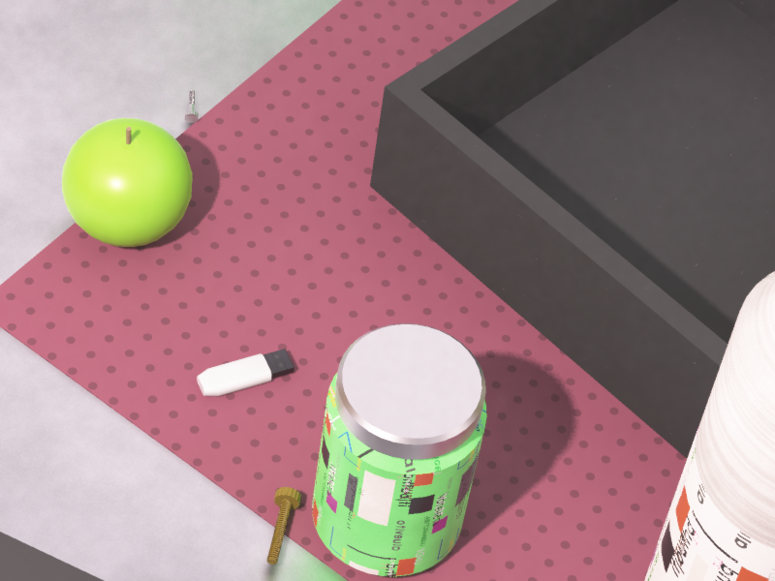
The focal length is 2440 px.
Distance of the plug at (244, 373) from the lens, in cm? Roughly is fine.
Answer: ~116 centimetres
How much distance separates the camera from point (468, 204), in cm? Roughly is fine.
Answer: ~119 centimetres
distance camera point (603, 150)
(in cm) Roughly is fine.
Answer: ~128 centimetres
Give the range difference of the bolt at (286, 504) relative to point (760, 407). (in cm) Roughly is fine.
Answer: ~21 centimetres
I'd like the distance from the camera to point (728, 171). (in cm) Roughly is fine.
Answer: ~128 centimetres
